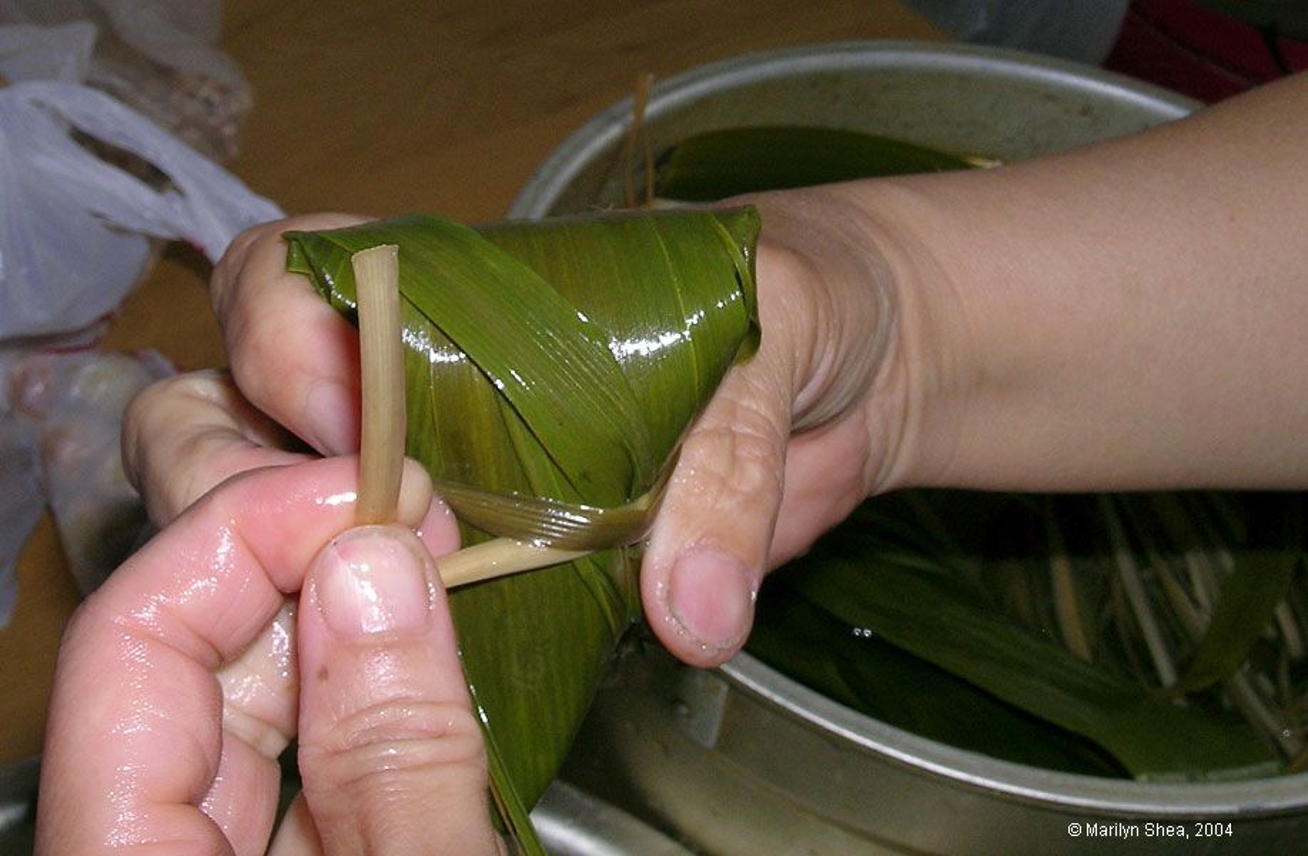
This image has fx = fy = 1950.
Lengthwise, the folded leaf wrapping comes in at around 8.3 cm.
